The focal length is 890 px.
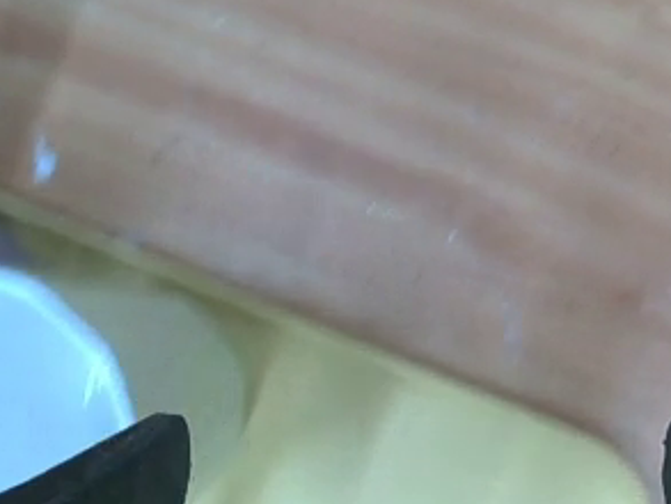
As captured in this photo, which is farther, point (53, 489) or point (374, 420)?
point (374, 420)

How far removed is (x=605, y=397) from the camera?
28.8 centimetres

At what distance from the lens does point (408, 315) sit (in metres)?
0.305

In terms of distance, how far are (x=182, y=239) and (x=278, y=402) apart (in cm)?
6.7

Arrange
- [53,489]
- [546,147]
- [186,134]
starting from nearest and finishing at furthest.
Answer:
[53,489]
[546,147]
[186,134]

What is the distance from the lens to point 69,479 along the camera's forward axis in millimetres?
115

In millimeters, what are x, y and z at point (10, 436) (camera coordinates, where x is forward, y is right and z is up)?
(219, -76, -44)

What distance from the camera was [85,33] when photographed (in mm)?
338

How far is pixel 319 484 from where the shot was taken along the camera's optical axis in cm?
30.6

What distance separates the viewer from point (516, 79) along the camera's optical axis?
0.302m

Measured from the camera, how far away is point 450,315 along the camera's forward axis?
302mm

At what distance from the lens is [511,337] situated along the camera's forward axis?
0.973ft

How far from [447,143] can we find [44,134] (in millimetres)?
145

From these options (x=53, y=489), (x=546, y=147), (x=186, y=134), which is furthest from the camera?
(x=186, y=134)

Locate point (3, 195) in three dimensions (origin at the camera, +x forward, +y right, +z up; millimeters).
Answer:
(336, -116, 19)

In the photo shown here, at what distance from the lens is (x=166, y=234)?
0.327 meters

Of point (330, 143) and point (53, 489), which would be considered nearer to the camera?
point (53, 489)

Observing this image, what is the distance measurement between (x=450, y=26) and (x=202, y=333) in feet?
0.439

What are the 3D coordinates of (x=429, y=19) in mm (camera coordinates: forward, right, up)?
(310, 33, 79)

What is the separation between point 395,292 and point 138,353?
0.345 ft

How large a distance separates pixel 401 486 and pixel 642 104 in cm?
15.2

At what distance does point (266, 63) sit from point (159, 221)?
0.067 metres

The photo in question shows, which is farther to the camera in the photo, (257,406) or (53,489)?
(257,406)
